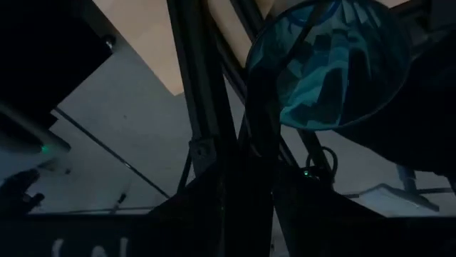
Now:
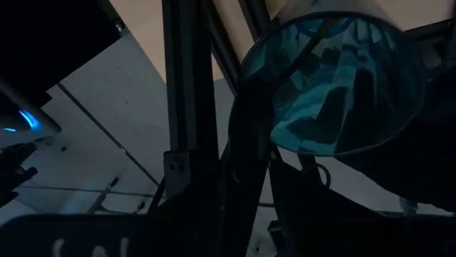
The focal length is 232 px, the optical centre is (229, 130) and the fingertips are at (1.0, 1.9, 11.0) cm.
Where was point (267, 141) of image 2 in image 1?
[278, 122]
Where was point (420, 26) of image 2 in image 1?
[402, 2]
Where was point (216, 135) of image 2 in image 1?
[232, 120]
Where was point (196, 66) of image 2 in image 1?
[208, 64]
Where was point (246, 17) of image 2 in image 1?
[241, 18]
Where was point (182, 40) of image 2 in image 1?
[193, 42]
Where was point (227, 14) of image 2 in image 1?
[220, 17]
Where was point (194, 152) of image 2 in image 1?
[215, 137]
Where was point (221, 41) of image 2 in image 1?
[220, 45]
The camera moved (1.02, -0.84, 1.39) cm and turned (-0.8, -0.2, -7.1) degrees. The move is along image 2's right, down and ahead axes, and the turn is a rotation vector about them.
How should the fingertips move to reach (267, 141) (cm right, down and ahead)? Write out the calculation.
Match in image 1: (278, 122)
Lens distortion: small
With the camera's turn undone = (278, 122) rotated by (0.8, 0.2, 7.1) degrees = (280, 125)
Disparity in y = 125 − 141 = -16 px
Pixels from centre = 125 − 130 = -5 px
Depth = (focal length × move down − pixels from centre × move ahead) ÷ disparity = (232 × (-0.84) − (-5) × 1.39) ÷ (-16) = (-194.88 − (-6.95)) ÷ (-16) = -187.93 ÷ (-16) = 11.7 cm
Right of the camera = (x − centre x) × depth ÷ focal length = (267 − 229) × 11.7 ÷ 232 = 1.9 cm
Down from the camera = (y − centre y) × depth ÷ focal length = (141 − 130) × 11.7 ÷ 232 = 0.6 cm
Offset = (right, down, depth) − fingertips = (1.9, 0.6, 11.7) − (1.0, 1.9, 11.0) = (0.9, -1.3, 0.7) cm
Between the fingers? maybe
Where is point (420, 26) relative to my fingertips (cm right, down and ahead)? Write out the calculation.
Match in image 1: (402, 2)
Lens distortion: small
With the camera's turn undone = (402, 2) rotated by (0.8, 0.2, 7.1) degrees = (419, 20)
Disparity in y = 20 − 26 = -6 px, too small to triangulate
Depth by eye ≈ 21.7 cm
Right of the camera ≈ 18.1 cm
Down from the camera ≈ -9.9 cm
Offset = (right, down, depth) − fingertips = (18.1, -9.9, 21.7) − (1.0, 1.9, 11.0) = (17.1, -11.8, 10.7) cm
Between the fingers? no
